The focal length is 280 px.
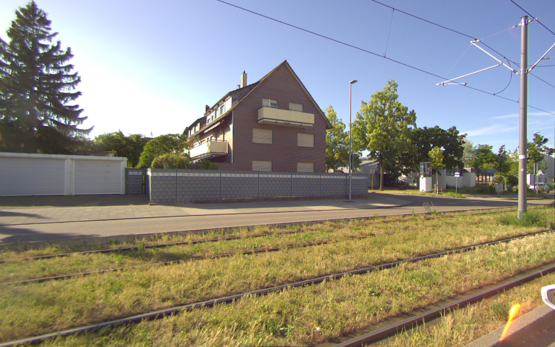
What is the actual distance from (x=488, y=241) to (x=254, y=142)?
1978 cm

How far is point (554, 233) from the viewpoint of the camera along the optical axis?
315 inches

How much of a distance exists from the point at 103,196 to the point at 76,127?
20.5m

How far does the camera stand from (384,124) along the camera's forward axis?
36.7 metres

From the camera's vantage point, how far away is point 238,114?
2449cm

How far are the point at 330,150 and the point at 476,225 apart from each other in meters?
38.5

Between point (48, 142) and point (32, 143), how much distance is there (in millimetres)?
1209

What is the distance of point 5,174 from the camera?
1534 centimetres

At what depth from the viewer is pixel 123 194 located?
57.2 feet

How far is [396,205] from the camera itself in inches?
724

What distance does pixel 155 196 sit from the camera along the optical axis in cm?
1530

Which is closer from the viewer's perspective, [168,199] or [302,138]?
[168,199]

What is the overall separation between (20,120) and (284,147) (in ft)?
79.9

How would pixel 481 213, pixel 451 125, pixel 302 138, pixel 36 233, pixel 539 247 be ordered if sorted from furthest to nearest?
pixel 451 125 > pixel 302 138 > pixel 481 213 > pixel 36 233 > pixel 539 247

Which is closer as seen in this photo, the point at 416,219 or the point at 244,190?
the point at 416,219

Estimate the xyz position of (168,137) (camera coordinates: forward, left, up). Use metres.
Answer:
(35.05, 13.70, 4.49)

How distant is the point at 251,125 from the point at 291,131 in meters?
4.14

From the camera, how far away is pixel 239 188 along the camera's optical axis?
1766 cm

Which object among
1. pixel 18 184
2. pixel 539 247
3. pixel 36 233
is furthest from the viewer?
pixel 18 184

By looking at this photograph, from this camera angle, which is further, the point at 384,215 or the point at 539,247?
the point at 384,215

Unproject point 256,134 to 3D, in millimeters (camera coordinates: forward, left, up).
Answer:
(25384, 2089, 3517)

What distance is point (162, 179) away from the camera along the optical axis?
15.4 metres

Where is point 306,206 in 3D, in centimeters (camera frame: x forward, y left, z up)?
(1589, -152, -164)
